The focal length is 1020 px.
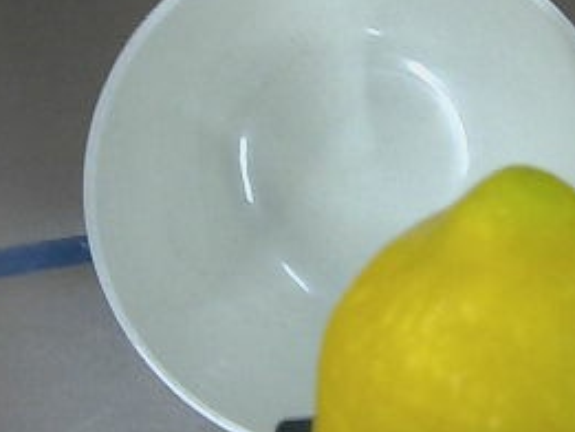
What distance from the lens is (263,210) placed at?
354 mm

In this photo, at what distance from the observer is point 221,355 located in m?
0.321

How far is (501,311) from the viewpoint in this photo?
0.434 ft

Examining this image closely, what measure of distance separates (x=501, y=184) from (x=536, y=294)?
0.022 meters

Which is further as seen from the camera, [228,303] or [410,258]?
[228,303]

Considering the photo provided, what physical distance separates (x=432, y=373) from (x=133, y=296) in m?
0.183

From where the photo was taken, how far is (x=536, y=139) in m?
0.318

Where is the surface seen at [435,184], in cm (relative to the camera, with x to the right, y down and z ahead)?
(5.0, -1.1, 34.7)

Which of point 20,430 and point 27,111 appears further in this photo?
point 20,430

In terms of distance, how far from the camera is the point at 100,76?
0.356 meters

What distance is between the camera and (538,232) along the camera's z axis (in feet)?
0.455

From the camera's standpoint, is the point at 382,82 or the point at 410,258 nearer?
the point at 410,258

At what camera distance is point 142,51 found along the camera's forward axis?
0.925 ft

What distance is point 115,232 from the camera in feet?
0.985

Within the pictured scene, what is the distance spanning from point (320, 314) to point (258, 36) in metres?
0.096

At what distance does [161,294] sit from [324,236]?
0.218 ft

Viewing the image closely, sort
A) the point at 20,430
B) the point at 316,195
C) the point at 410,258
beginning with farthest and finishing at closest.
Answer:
the point at 20,430 → the point at 316,195 → the point at 410,258

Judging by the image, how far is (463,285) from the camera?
0.136m

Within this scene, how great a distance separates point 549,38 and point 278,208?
0.119m

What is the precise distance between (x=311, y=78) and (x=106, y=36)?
0.232 feet

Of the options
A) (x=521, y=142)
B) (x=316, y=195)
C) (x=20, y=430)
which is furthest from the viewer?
(x=20, y=430)

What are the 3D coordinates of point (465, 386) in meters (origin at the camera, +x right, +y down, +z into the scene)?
(0.022, 0.021, 0.129)

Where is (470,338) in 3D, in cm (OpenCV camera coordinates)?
(2.3, 1.6, 13.2)
